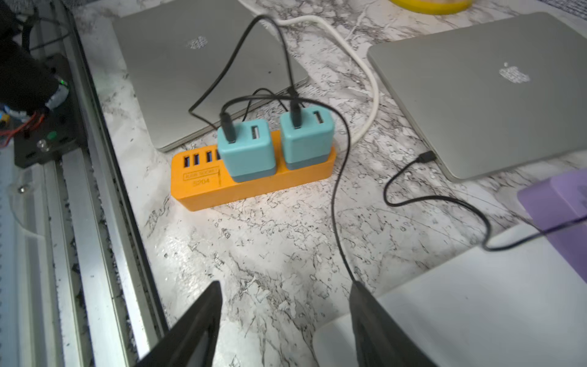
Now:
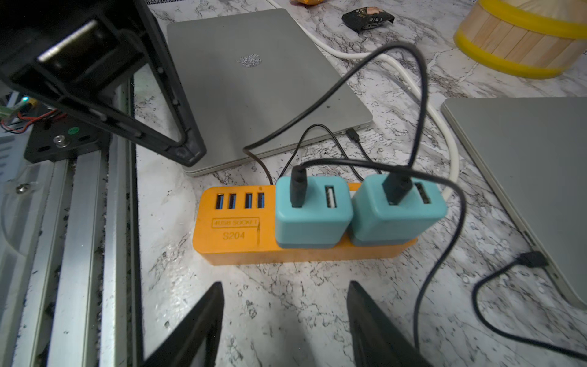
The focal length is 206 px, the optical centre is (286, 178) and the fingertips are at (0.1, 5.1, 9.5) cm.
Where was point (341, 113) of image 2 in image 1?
[280, 75]
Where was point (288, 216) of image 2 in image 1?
[226, 149]
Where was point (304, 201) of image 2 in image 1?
[236, 137]
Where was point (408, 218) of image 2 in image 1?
[309, 135]
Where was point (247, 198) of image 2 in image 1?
[208, 155]
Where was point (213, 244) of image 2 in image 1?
[186, 191]
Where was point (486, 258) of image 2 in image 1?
[396, 164]
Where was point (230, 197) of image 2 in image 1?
[194, 157]
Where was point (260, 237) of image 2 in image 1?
[221, 179]
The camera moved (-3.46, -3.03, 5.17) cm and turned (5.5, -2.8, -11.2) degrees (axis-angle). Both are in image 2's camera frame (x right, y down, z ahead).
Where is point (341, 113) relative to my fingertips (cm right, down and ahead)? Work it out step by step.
Match in image 1: (280, 75)
Lens distortion: small
With the camera's turn undone = (280, 75) rotated by (-5.5, 2.8, 11.2) degrees = (308, 100)
Disparity in x = 308 - 341 = -33 px
Pixels from centre = 308 - 286 = 22 px
Depth = (focal length * move right - pixels from centre * move ahead) / disparity = (206 * (-3.46) - 22 * 5.17) / (-33) = (-712.76 - 113.74) / (-33) = -826.5 / (-33) = 25.0 cm
Right of the camera ~ 6.6 cm
Down from the camera ~ -7.5 cm
Offset = (right, down, depth) - fingertips = (6.6, -7.5, 25.0) - (0.1, 5.1, 9.5) = (6.5, -12.6, 15.5) cm
Is that point where the fingertips would close? no
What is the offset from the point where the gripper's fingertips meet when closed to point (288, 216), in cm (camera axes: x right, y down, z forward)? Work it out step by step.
Match in image 1: (226, 149)
Lens distortion: small, but non-square pixels can throw off triangulation
Depth ~ 10.5 cm
Right of the camera = (x - centre x) * depth / focal length = (288 - 286) * 10.5 / 206 = 0.1 cm
Down from the camera = (y - centre y) * depth / focal length = (216 - 178) * 10.5 / 206 = 1.9 cm
Offset = (right, down, depth) - fingertips = (0.1, 1.9, 10.5) - (0.1, 5.1, 9.5) = (0.0, -3.2, 1.0) cm
Is that point where the fingertips would close? no
